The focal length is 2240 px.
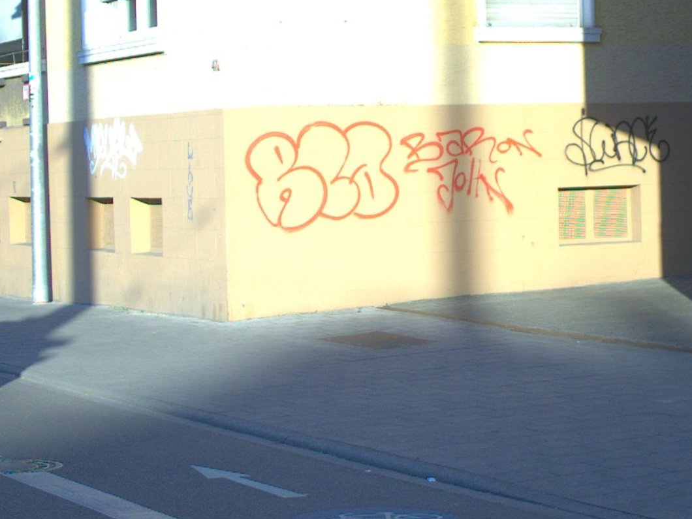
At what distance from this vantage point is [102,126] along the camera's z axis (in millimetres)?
25959

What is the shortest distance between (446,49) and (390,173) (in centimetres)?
143

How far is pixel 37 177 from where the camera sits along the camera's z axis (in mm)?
28535

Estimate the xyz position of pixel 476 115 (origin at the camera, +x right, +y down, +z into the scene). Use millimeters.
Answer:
(1341, -1463, 22942)

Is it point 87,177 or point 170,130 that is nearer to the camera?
point 170,130

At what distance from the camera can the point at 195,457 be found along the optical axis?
12.8 meters

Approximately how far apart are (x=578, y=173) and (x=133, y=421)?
9.61 m

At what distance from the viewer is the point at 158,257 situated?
80.0 ft

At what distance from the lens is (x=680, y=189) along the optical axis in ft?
78.6

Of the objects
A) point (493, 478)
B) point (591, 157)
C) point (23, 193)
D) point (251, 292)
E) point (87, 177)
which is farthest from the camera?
point (23, 193)

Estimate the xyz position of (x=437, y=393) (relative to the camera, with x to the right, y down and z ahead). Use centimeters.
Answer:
(63, 92, 1544)

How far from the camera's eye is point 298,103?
22161mm

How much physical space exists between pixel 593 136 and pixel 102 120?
19.7 feet

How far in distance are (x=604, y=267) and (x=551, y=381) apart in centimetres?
809

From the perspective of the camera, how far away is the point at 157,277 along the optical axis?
80.3 feet

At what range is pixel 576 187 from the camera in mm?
23581

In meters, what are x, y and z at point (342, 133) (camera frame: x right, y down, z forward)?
(-0.04, -1.25, 22.34)

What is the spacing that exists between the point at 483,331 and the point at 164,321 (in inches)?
163

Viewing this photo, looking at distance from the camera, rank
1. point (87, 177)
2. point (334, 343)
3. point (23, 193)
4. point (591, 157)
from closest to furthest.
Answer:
point (334, 343) < point (591, 157) < point (87, 177) < point (23, 193)

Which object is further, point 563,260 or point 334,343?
point 563,260

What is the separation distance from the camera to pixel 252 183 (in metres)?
22.0

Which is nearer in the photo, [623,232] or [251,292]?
[251,292]

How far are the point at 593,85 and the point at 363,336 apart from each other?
4.99m
